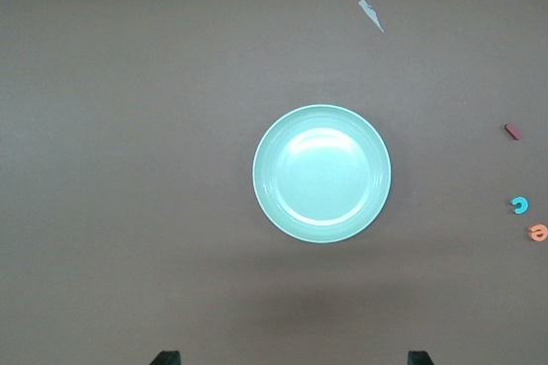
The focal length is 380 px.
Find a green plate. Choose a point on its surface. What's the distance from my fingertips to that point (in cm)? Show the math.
Where the fingertips would meet: at (295, 358), depth ≈ 16.4 cm
Green plate: at (321, 167), depth ≈ 56.3 cm
Ahead = object depth - fingertip depth = 56.3 - 16.4 = 39.9 cm
Right of the fingertips ≈ 1.4 cm
Down from the fingertips ≈ -13.0 cm
Straight-line distance = √(ahead² + right² + down²) = √(39.9² + 1.4² + (-13.0)²) = 42.0 cm
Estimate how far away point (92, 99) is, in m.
0.565
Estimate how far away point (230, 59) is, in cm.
55.3
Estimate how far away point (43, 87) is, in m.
0.565
